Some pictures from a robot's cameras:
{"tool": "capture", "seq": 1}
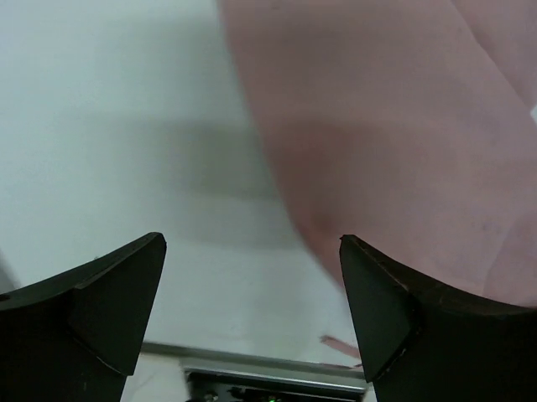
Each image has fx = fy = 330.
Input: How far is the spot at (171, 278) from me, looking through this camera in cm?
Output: ~28.5 centimeters
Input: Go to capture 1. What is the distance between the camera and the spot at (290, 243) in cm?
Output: ~24.3 centimeters
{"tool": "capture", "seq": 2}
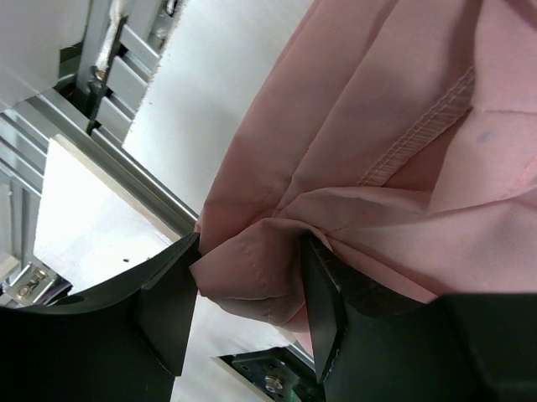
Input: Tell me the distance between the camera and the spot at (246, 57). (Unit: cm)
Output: ~10.9 centimeters
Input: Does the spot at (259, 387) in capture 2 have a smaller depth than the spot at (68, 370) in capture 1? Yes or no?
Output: no
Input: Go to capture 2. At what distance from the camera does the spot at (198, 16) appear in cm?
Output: ~10.7 centimeters
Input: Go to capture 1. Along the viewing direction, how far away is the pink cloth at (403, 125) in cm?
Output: ~18.0 centimeters
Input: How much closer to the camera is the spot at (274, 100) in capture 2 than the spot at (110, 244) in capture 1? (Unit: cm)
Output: 15.6 centimeters
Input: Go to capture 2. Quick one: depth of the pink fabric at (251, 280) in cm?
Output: ~13.2 centimeters
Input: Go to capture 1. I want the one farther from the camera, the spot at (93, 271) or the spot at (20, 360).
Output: the spot at (93, 271)
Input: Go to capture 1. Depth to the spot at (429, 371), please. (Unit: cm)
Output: ~7.0 centimeters
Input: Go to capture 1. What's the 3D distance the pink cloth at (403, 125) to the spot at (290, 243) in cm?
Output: ~11.1 centimeters
